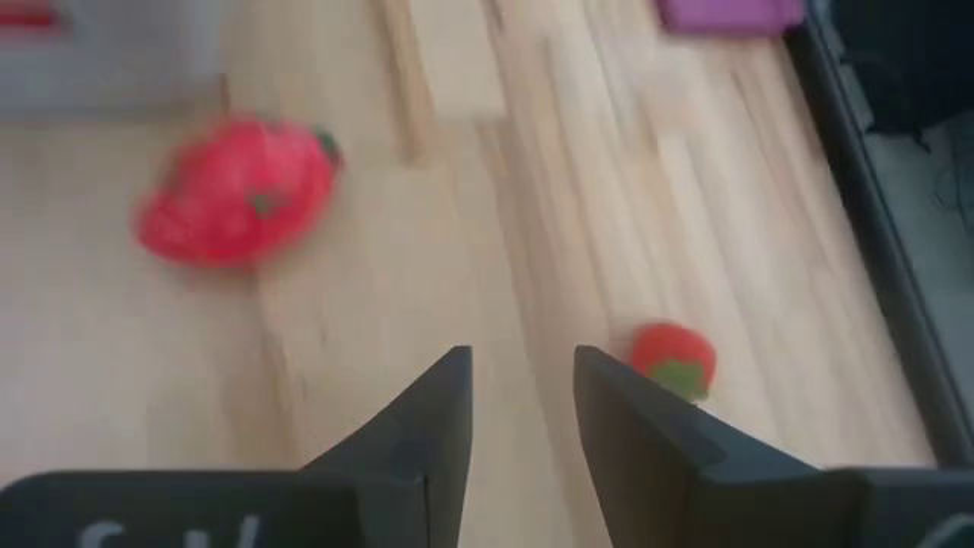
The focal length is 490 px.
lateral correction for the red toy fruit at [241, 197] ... Left
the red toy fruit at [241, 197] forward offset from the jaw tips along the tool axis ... 7 cm
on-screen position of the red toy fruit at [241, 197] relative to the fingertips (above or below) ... Above
